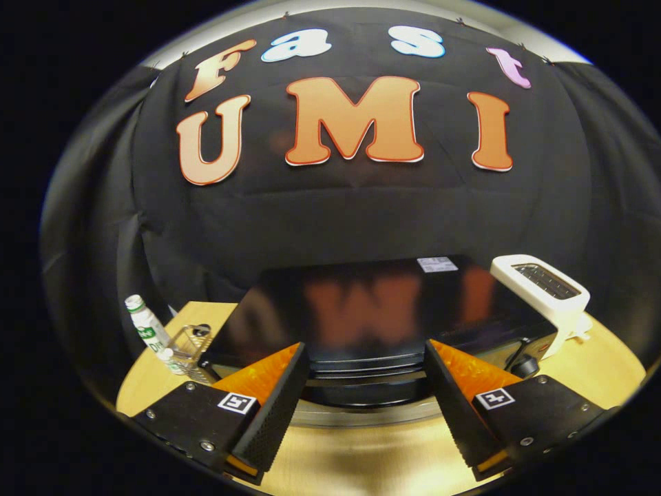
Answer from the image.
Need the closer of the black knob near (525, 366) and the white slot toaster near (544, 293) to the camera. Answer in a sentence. Between the black knob near (525, 366) and the white slot toaster near (544, 293), the one more in the foreground is the black knob.
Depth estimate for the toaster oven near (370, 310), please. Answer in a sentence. The camera sees the toaster oven near (370, 310) at a depth of 0.198 meters.
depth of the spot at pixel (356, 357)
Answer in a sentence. The spot at pixel (356, 357) appears at a camera distance of 0.143 meters.
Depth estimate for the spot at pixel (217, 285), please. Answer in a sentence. As far as I can tell, the spot at pixel (217, 285) is 0.726 meters from the camera.
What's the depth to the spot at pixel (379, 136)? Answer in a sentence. From where the picture was taken, the spot at pixel (379, 136) is about 0.489 meters away.
